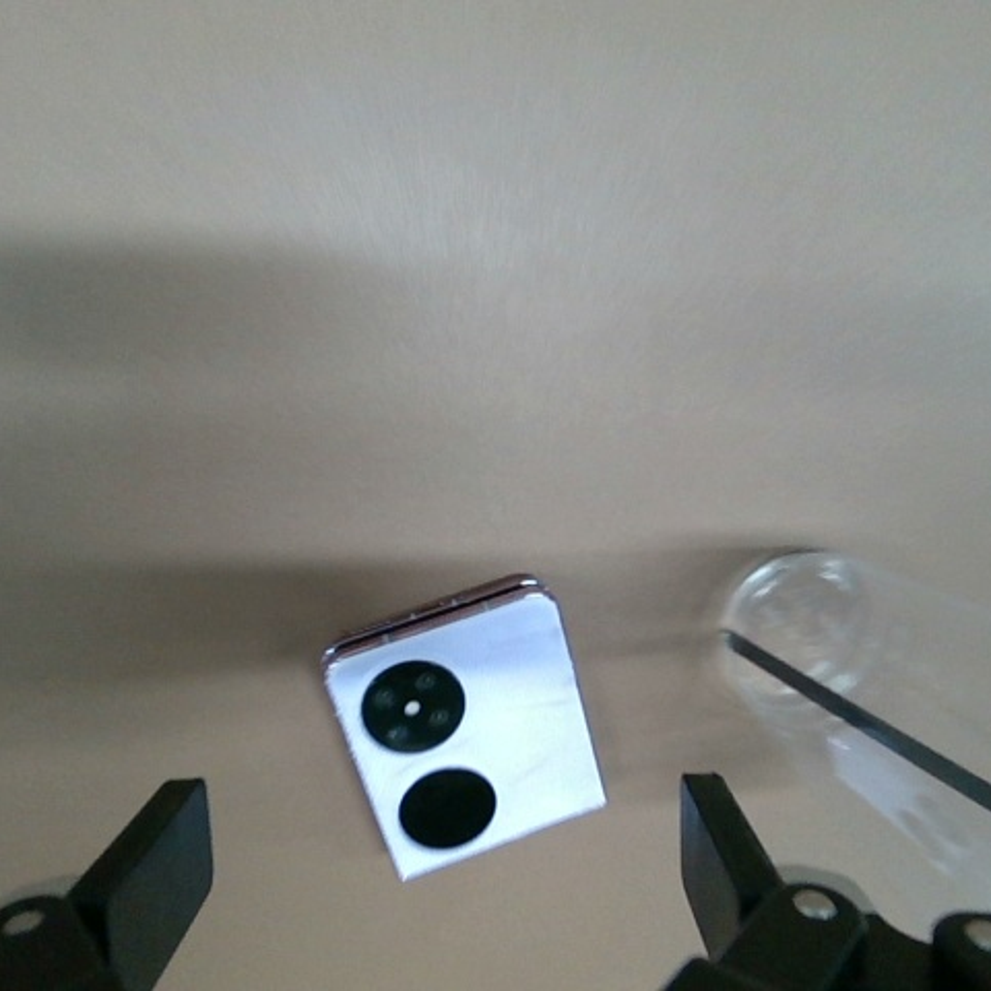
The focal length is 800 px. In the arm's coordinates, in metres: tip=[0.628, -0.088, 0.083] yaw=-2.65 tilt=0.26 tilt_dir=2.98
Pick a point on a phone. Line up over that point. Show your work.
Phone: pixel (455, 692)
Where the gripper would land: (404, 628)
Error right in the image: about 0.014 m
Error up in the image: about -0.022 m
Image right, in the arm's axes = (cos(yaw), sin(yaw)) = (cos(-2.65), sin(-2.65)) = (-0.882, -0.472)
Image up, in the arm's axes = (-sin(yaw), cos(yaw)) = (0.472, -0.882)
Move = error right * image right + error up * image up = 0.014 * (-0.882, -0.472) + (-0.022) * (0.472, -0.882) = (-0.023, 0.013) m
Goal = tip + move = (0.628, -0.088) + (-0.023, 0.013) = (0.605, -0.075) m
Distance to move = sqrt((-0.023)^2 + 0.013^2) = 0.026 m
Lined up to begin with (within 0.02 m)? 0.026 >= 0.02, so no
